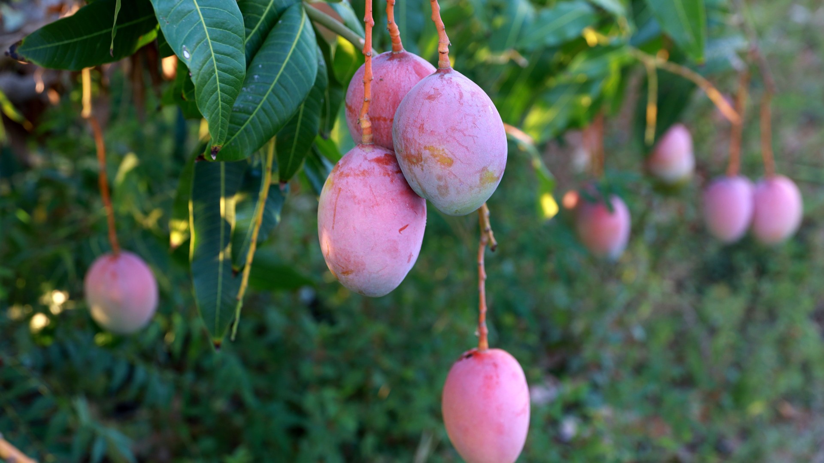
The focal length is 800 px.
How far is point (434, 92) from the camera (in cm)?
52.9
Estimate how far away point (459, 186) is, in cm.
53.4
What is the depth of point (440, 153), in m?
0.53
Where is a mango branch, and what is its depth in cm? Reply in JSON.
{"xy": [255, 233], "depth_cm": 62.3}
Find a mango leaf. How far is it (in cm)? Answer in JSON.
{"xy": [213, 242], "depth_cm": 71.1}
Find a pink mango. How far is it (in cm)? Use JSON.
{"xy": [370, 222], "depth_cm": 55.0}
